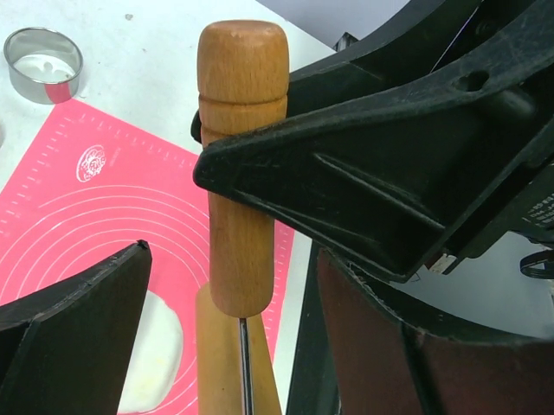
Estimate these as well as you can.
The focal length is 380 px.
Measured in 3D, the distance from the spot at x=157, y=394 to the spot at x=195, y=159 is twenty-five centimetres.
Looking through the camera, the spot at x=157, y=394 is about thirty-two centimetres away.
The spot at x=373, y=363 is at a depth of nine centimetres.
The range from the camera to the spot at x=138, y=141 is forty centimetres.
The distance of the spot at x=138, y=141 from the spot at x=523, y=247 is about sixty-nine centimetres.
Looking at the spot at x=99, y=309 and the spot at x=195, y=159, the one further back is the spot at x=195, y=159.
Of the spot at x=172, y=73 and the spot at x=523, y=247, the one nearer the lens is the spot at x=172, y=73.
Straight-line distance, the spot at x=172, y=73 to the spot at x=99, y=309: forty-three centimetres.
